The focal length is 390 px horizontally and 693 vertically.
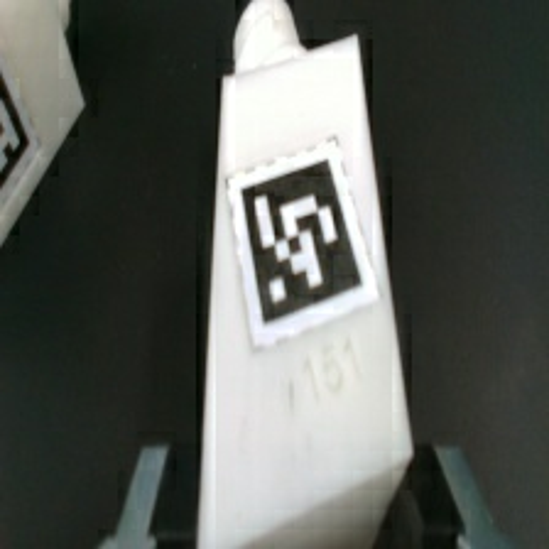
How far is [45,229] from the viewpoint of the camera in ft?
0.400

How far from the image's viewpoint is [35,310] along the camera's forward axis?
0.367 feet

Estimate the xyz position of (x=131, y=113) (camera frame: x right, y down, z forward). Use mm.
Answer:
(-53, -31, 139)

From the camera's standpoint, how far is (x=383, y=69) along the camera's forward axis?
0.146 m

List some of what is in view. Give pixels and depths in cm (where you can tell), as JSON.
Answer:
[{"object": "stool leg", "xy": [295, 270]}, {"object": "black table", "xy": [479, 246], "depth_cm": 11.8}]

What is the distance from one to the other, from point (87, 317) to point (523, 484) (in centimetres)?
11.7

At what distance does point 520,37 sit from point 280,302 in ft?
0.459

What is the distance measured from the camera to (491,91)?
0.142 metres

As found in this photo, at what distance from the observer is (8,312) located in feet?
0.366

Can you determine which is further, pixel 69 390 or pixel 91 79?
pixel 91 79

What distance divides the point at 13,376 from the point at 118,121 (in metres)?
0.058

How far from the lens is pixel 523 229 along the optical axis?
12.0 cm

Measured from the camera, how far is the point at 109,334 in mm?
109

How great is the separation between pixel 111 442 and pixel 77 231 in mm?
44

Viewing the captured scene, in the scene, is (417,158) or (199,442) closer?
(199,442)

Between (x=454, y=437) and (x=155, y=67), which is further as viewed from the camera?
(x=155, y=67)

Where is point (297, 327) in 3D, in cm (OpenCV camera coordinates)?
(0.3, 0.5, 6.3)

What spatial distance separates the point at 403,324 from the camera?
10.9 centimetres
